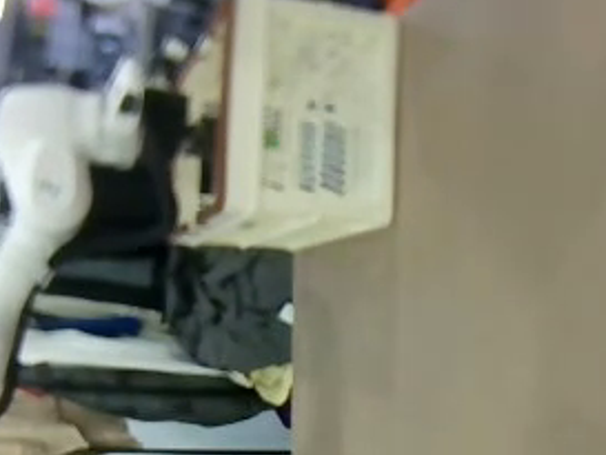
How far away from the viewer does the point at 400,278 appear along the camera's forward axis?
0.889 m

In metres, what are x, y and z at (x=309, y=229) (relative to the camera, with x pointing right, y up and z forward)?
(0.008, -0.002, 1.000)

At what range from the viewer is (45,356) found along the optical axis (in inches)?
71.31

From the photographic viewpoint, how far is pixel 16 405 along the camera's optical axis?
6.001 ft

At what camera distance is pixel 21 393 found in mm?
1834

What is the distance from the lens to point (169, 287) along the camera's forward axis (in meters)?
1.988

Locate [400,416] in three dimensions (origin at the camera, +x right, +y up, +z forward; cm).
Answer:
(10.6, -20.6, 86.5)

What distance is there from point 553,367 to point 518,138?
0.660 ft

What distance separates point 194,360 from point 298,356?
0.783m

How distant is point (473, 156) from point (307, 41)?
0.820 feet

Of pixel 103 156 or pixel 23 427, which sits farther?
pixel 23 427

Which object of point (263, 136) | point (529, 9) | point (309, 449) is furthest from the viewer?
point (309, 449)

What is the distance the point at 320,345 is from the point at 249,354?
0.772 meters

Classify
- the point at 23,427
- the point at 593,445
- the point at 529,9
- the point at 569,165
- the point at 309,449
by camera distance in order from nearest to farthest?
the point at 593,445 → the point at 569,165 → the point at 529,9 → the point at 309,449 → the point at 23,427

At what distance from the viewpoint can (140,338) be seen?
193.5 cm

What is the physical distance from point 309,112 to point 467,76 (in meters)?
0.190

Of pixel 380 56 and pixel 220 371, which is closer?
pixel 380 56

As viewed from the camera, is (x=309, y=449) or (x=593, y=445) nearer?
(x=593, y=445)

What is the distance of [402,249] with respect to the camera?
2.905 feet

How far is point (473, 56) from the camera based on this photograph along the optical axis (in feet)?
2.496

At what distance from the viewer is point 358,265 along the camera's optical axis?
1.008 meters

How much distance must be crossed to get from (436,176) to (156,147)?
37.7 cm

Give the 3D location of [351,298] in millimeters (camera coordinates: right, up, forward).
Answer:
(61, -90, 1023)
